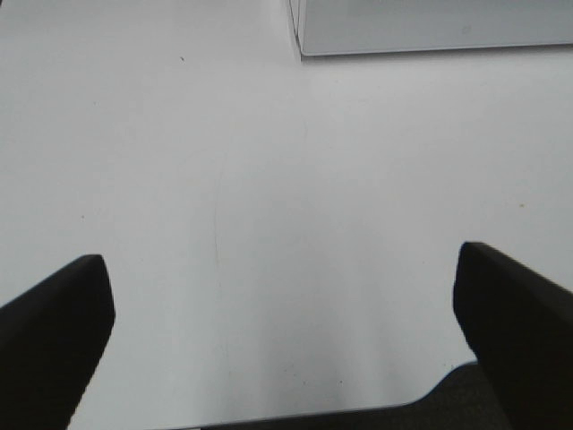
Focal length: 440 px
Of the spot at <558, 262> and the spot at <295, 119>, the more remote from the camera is the spot at <295, 119>.
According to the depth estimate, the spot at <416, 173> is 44.3 centimeters from the camera.
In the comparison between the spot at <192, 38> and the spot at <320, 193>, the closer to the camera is the spot at <320, 193>.
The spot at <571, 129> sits 47.7 centimeters from the camera.
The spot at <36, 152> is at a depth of 44.3 centimeters.
